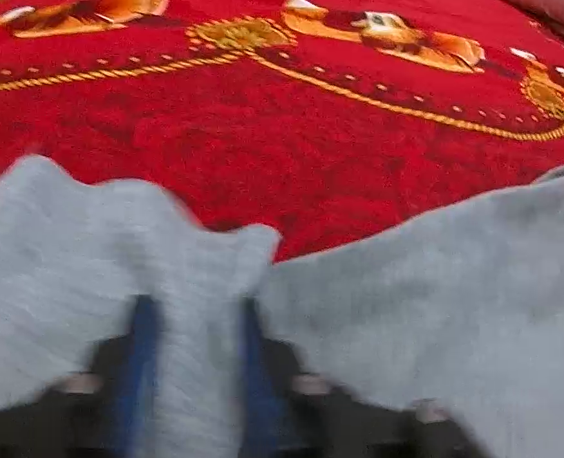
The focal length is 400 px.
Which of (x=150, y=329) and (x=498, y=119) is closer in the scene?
(x=150, y=329)

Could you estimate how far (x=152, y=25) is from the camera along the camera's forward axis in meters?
0.275

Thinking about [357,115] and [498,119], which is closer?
[357,115]

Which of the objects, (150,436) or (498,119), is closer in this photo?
(150,436)

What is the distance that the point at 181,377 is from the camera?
0.336 ft

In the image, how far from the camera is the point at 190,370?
105 mm

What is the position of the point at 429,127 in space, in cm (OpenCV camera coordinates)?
(9.3, -5.9, 22.4)

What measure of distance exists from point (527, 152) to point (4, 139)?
326 millimetres

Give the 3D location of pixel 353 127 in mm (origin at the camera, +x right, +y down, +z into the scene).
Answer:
(41, -55, 212)

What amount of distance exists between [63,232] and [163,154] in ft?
0.214

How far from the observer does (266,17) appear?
0.305 metres

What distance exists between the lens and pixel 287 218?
0.162 metres

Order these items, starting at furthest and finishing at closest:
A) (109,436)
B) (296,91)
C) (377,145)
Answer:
(296,91) → (377,145) → (109,436)

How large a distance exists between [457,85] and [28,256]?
0.303m

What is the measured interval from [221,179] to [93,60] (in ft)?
0.493

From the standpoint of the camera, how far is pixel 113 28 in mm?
266

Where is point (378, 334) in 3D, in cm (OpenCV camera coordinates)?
(3.4, 3.5, 12.8)

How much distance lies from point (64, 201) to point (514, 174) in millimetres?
241

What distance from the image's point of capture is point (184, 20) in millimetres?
285

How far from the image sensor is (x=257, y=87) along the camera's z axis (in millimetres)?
228

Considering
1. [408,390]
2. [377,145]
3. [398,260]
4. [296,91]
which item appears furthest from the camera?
[296,91]

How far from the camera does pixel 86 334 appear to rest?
4.22 inches

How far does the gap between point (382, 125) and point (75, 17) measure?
0.275 m
